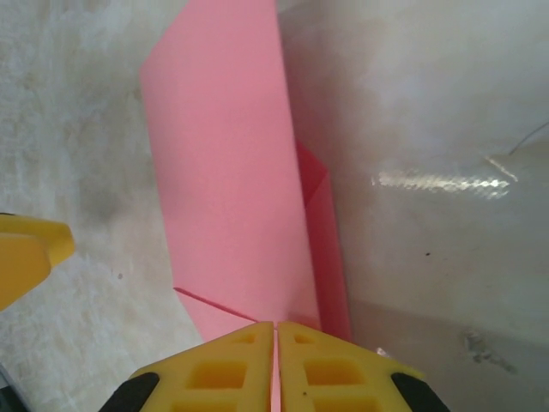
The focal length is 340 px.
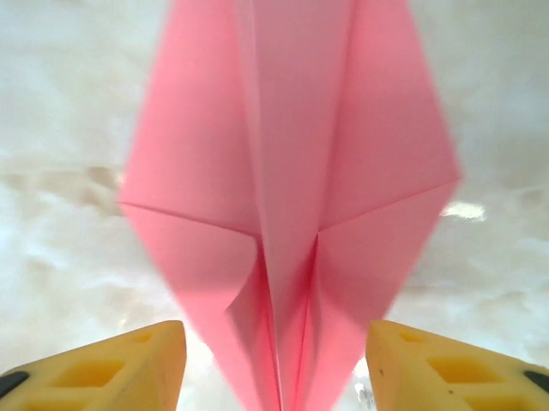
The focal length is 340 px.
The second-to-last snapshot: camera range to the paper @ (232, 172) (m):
0.11
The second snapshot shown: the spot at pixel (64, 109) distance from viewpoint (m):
0.13
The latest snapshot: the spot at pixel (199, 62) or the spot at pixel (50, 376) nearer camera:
spot at pixel (50, 376)
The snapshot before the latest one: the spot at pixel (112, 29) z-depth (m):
0.18
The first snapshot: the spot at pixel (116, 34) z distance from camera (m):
0.18
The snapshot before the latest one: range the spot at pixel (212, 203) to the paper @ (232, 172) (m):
0.02
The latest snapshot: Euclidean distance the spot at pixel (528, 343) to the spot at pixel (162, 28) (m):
0.19
